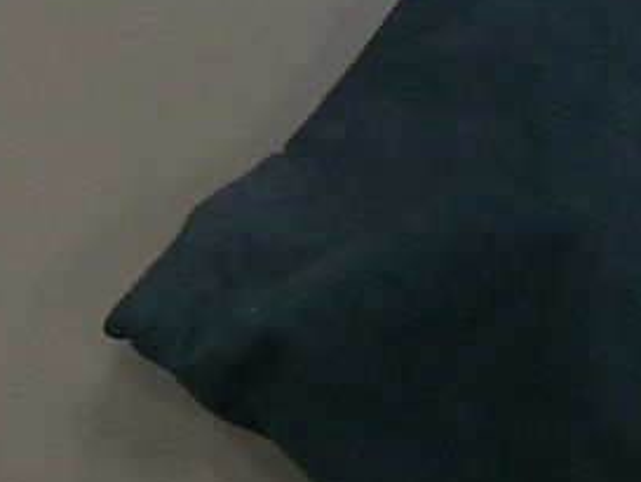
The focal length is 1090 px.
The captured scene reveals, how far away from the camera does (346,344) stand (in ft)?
0.78

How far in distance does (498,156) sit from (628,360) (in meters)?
0.05

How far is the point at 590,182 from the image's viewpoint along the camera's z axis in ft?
0.82

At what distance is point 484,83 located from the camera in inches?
10.26

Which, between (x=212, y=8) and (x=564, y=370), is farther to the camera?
(x=212, y=8)

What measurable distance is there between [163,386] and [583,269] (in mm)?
97

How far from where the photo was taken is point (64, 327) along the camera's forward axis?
253 mm

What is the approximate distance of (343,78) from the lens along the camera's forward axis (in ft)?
0.87

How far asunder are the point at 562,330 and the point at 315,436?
5.8cm

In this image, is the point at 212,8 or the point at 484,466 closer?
the point at 484,466

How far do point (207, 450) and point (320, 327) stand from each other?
0.126ft

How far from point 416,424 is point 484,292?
0.03 meters

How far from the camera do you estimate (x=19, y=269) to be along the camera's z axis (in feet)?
0.84

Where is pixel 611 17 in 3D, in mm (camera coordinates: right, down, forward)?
(70, -54, 266)

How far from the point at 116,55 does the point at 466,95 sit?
0.288 ft

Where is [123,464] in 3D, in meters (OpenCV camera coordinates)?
(-0.044, 0.050, 0.245)

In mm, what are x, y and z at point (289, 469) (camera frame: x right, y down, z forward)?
(-7, 50, 246)

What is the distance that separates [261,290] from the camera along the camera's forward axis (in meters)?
0.24

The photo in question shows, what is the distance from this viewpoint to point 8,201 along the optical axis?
0.26 metres

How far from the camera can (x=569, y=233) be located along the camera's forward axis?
24.7cm

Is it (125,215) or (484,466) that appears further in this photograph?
(125,215)
